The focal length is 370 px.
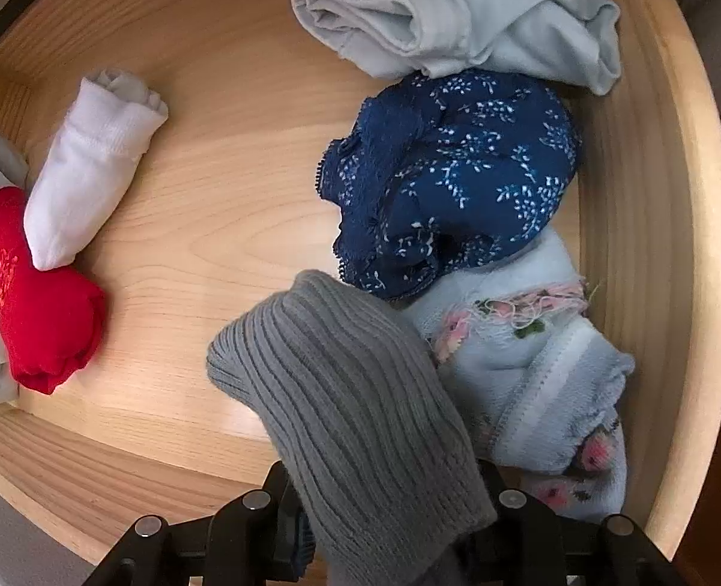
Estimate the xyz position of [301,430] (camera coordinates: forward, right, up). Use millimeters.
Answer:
(85, -15, -33)

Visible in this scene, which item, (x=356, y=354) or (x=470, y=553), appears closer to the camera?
(x=470, y=553)

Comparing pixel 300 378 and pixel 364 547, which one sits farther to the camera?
pixel 300 378

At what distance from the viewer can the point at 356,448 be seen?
3.29 inches

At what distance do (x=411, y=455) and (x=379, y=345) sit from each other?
0.100 ft

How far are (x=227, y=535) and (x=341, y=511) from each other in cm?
2.8

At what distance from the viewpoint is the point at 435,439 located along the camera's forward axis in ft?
0.28

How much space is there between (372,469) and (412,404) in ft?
0.06

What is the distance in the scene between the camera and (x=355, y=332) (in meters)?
0.10

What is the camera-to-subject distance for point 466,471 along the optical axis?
8.0cm

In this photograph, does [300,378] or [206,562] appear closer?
[206,562]

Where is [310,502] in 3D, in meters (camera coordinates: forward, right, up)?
(0.076, -0.012, -0.048)

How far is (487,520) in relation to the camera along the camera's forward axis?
2.82 inches

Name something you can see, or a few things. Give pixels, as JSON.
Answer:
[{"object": "wooden drawer", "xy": [653, 227]}]

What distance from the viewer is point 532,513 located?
70mm

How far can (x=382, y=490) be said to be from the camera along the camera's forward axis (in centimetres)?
7.9

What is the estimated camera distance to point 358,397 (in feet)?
0.29

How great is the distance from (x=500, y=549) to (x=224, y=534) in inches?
2.51
